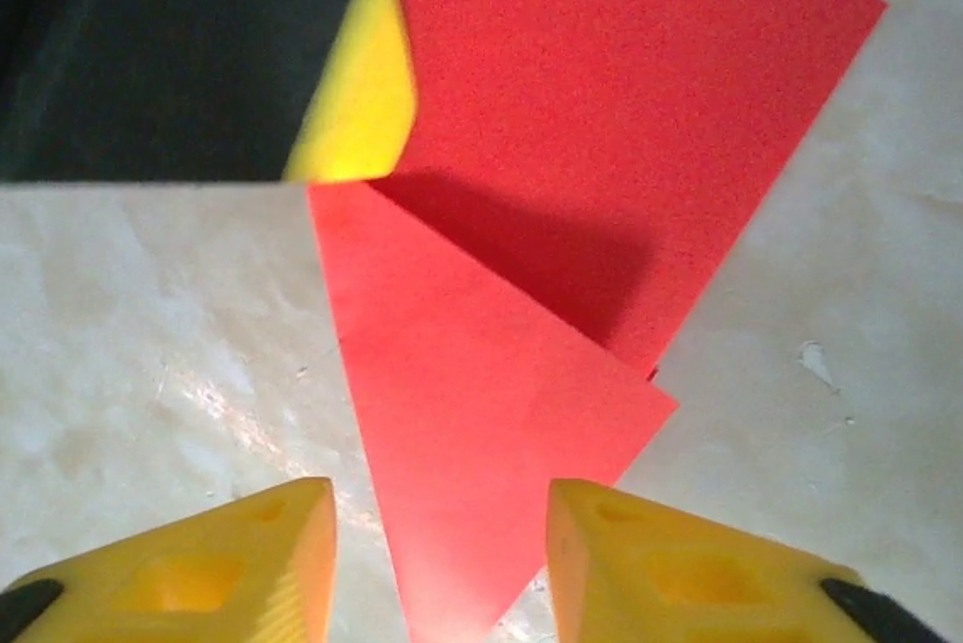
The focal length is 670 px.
[request] The red paper seen at (484,397) right of the gripper? True or false?
[reply] true
[request] Along the direction of approach, how far does the red paper seen at (484,397) lie ahead of the tips? I need it in meters. A rough figure will do.
[reply] 0.06 m
